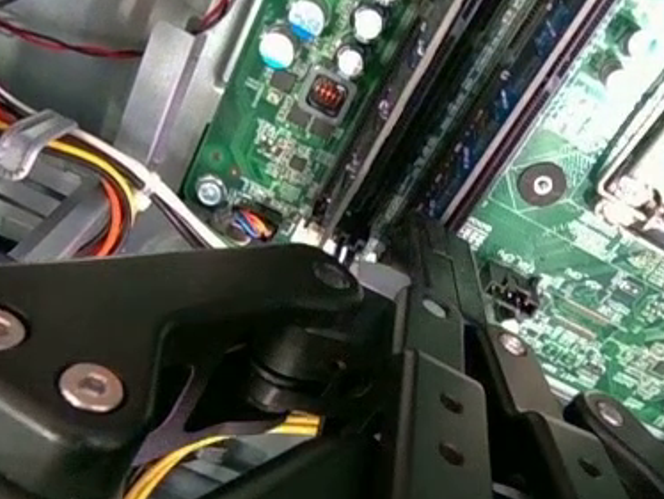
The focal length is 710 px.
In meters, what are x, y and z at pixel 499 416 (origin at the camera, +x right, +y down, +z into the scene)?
(0.027, 0.027, 0.109)

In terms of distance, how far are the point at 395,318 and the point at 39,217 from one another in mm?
129

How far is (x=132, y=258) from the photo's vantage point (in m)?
0.10

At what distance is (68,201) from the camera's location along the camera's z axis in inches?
6.45

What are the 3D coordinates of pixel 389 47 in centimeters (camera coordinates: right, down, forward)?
(1.3, -4.4, 15.7)

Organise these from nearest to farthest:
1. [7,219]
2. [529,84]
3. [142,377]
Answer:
1. [142,377]
2. [529,84]
3. [7,219]

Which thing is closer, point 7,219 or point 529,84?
point 529,84

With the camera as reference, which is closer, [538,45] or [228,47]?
[538,45]

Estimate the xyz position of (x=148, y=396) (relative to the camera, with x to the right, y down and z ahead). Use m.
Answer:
(-0.020, 0.016, 0.078)

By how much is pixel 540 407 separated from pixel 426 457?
0.04 meters

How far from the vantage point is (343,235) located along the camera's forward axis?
6.88 inches

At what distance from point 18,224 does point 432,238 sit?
122 millimetres

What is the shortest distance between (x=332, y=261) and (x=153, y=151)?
0.09 meters

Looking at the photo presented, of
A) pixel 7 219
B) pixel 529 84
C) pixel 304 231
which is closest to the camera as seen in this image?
pixel 529 84

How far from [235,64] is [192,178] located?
0.106 ft

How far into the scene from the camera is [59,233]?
153 millimetres

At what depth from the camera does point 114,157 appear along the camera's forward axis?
17.2cm

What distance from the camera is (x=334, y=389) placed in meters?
0.11

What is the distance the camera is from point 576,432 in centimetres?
10.1

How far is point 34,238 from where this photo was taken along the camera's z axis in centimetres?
15.0

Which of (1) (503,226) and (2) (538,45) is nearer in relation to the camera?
(2) (538,45)

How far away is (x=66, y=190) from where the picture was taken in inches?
7.81

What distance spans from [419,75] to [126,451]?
101 mm
